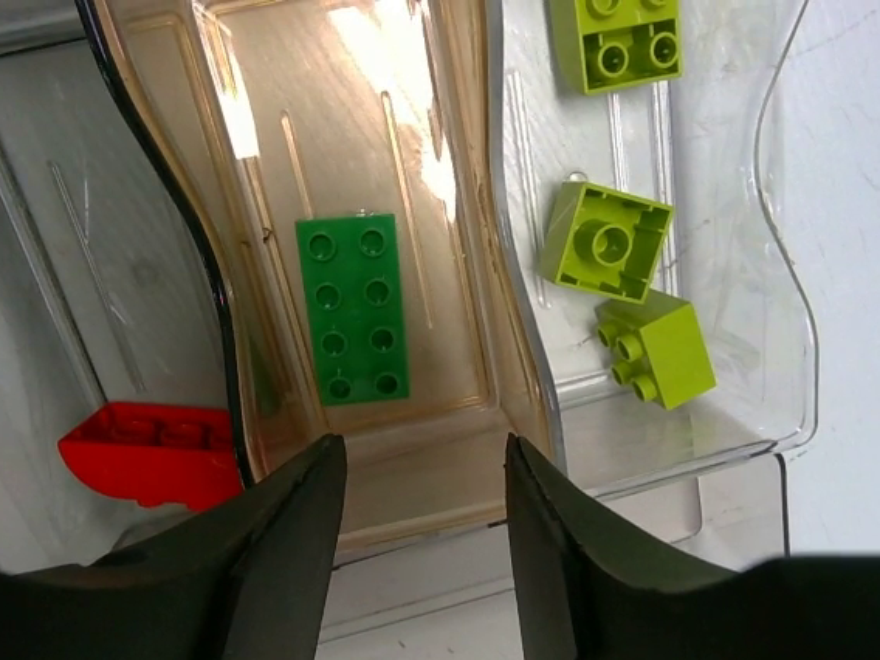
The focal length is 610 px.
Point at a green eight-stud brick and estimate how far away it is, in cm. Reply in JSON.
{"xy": [355, 310], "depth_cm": 20.1}
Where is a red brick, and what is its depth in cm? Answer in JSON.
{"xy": [146, 451], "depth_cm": 18.6}
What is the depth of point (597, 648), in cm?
6.3
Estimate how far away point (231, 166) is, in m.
0.192
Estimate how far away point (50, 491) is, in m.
0.224
